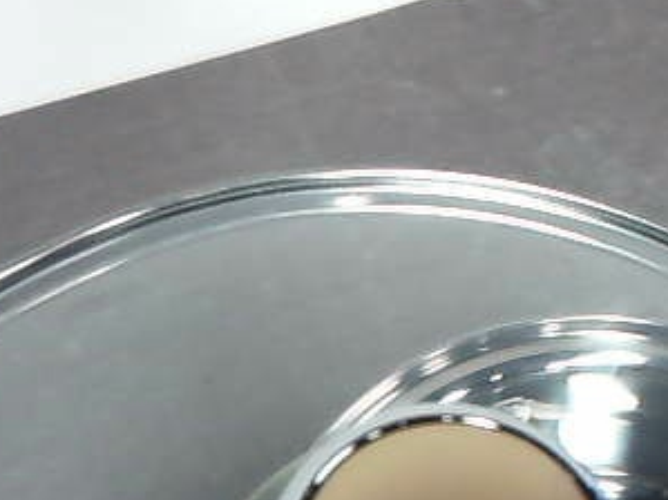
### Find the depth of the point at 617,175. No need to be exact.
The point at 617,175 sits about 26 in away.

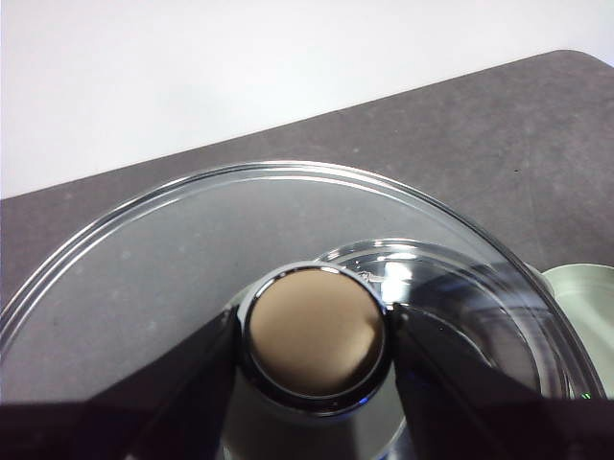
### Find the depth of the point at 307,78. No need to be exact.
The point at 307,78 sits about 30 in away.

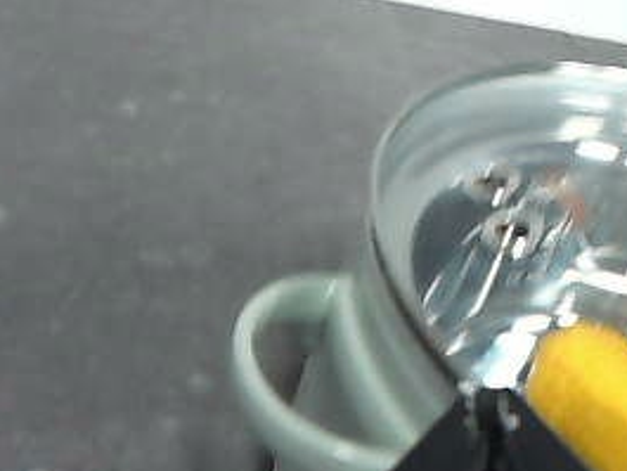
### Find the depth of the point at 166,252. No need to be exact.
The point at 166,252 sits about 19 in away.

